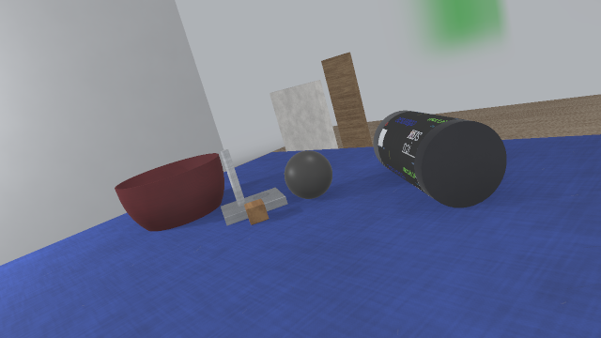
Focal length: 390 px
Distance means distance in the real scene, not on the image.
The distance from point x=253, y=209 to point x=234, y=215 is 3.6 centimetres.
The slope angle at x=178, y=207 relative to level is 73°.
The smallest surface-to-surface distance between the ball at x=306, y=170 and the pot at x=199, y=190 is 10.3 centimetres.
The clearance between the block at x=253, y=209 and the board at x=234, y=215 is 0.8 centimetres.
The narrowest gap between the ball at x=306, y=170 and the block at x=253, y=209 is 3.2 centimetres.
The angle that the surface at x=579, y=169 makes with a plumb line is 90°.
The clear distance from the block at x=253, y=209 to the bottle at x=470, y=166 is 13.4 centimetres.
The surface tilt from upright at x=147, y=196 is 4°.
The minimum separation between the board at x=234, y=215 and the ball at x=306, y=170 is 1.0 centimetres.
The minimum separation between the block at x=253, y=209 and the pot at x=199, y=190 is 7.9 centimetres.
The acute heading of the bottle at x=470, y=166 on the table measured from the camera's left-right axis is 85°.
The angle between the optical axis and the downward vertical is 77°.
